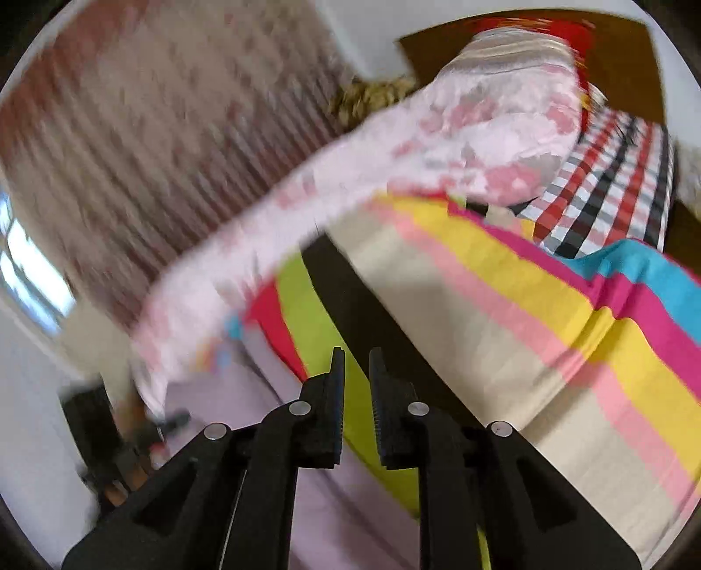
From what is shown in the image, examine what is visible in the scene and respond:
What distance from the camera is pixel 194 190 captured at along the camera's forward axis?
1410mm

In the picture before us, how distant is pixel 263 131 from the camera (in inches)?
57.79

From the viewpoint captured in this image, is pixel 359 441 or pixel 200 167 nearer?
pixel 359 441

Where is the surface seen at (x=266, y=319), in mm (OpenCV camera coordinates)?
(-108, 38, 325)

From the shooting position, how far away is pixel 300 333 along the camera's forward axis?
0.274 metres

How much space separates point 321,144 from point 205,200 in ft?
2.856

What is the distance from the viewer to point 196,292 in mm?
591

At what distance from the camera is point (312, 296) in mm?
296

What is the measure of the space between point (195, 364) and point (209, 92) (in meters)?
1.610

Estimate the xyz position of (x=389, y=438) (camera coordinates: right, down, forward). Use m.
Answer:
(0.010, 0.043, 0.069)

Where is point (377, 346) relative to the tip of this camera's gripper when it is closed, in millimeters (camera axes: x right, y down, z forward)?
(20, 12, 100)

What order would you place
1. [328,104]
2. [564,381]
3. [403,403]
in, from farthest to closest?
[328,104], [564,381], [403,403]

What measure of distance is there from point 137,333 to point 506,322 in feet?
3.244

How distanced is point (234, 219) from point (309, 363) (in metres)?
1.650

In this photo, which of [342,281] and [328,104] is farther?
[328,104]

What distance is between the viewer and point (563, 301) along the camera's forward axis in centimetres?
17.7

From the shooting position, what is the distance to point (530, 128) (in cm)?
50.3

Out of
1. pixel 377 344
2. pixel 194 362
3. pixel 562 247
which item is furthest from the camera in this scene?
pixel 194 362

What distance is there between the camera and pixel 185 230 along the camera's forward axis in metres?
1.481

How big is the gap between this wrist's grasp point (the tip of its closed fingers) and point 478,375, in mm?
111

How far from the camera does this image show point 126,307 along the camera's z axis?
55.61 inches

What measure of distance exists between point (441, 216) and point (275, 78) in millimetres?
1763

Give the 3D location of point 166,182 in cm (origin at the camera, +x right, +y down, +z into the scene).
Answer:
(-115.9, -66.5, 129.1)

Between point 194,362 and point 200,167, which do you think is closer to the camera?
point 194,362

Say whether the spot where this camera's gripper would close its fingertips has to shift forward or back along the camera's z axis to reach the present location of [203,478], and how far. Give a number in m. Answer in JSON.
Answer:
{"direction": "back", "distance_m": 0.080}

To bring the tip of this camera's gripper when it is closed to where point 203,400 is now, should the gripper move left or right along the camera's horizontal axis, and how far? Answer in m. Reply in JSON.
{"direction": "left", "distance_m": 0.174}

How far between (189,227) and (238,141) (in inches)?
24.87
